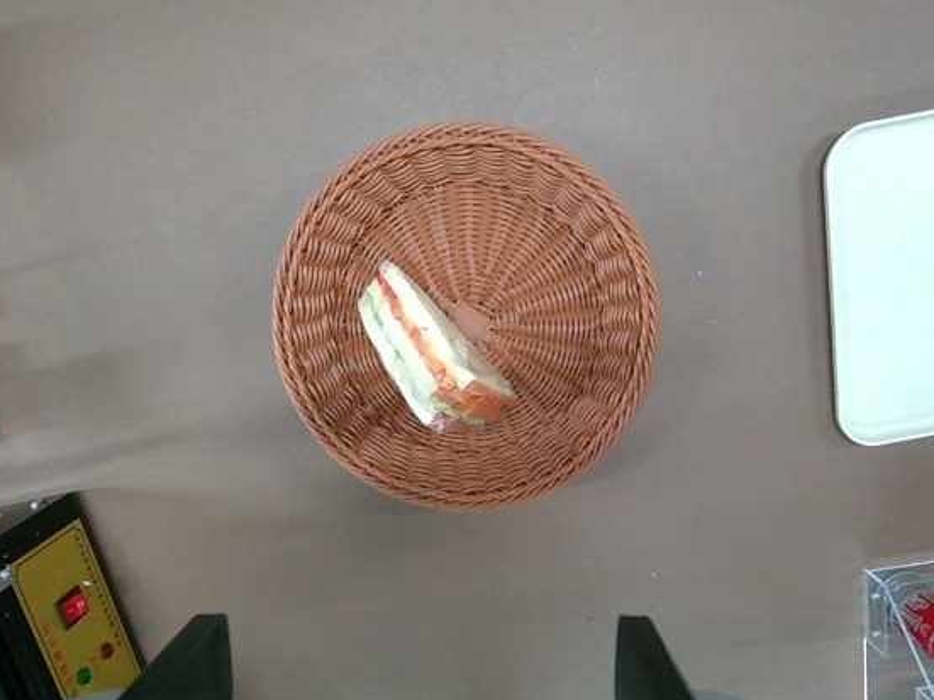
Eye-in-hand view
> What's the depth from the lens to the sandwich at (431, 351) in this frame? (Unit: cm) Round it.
45 centimeters
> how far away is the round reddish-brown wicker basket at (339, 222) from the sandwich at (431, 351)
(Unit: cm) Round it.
13 centimeters
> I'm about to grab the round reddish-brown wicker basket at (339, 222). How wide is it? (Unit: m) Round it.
0.29 meters
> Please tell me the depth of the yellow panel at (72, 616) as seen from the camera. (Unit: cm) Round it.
55 centimeters
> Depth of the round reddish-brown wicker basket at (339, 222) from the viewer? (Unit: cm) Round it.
50 centimeters
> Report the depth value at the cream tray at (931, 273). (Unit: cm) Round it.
54 centimeters
